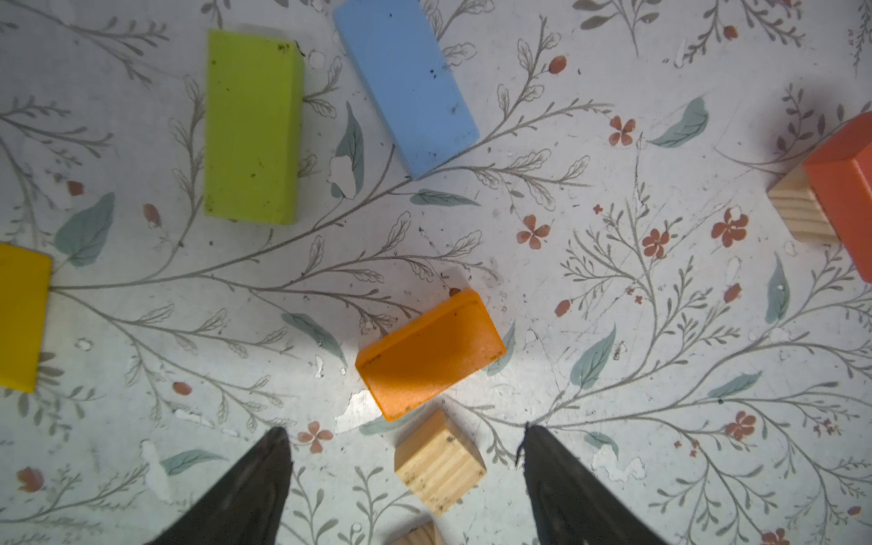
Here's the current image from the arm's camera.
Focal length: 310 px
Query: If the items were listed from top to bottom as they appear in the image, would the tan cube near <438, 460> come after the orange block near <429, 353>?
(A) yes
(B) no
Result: A
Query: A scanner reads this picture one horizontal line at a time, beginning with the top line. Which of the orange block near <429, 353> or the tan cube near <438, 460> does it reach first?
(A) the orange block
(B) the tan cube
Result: A
